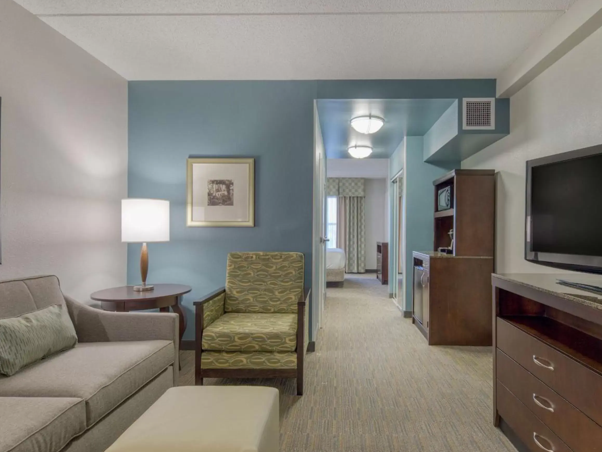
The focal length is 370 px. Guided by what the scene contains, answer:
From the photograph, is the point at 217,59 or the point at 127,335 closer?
the point at 127,335

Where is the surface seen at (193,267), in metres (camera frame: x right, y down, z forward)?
(-0.97, 0.37, 3.34)

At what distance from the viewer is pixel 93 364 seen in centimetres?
182

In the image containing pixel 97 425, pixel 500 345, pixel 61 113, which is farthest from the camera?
pixel 61 113

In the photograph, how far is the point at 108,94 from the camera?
10.2 feet

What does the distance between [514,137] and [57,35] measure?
3609 mm

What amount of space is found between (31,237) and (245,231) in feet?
5.09

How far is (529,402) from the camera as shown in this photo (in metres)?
1.75

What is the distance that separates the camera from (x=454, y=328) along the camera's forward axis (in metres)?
3.54

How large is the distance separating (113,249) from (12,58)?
5.13 feet

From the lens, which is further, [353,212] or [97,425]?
[353,212]

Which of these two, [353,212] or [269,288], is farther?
[353,212]

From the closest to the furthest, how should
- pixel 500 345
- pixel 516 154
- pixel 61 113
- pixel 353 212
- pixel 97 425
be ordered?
pixel 97 425, pixel 500 345, pixel 61 113, pixel 516 154, pixel 353 212

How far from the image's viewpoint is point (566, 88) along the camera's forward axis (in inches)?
93.4

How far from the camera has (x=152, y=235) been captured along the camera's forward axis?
280 cm

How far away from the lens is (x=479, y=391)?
258cm

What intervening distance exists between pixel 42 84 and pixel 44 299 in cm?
139

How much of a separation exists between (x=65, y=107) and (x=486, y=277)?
3.83 m

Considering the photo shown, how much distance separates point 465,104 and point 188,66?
2.40m

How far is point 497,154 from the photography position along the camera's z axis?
3.45 m

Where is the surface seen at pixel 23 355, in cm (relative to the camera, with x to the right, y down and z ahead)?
(-128, 60, 174)

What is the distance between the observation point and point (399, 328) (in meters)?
4.19

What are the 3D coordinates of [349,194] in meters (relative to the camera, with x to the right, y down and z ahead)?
(1.25, -0.81, 9.25)
